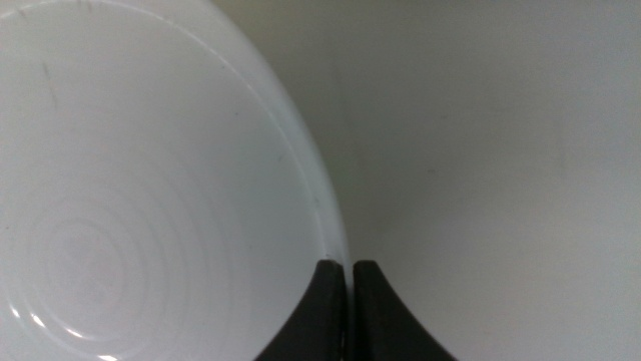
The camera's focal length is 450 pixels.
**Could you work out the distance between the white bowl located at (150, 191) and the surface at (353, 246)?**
Approximately 6.6 cm

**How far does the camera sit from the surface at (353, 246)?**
Approximately 15.1 cm

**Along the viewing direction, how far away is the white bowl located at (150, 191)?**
Approximately 13.0 cm

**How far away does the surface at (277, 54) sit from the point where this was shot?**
Approximately 14.1 cm

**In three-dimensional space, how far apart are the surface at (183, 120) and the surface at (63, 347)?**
Approximately 8.4 cm

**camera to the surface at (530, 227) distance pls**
Approximately 13.9 cm

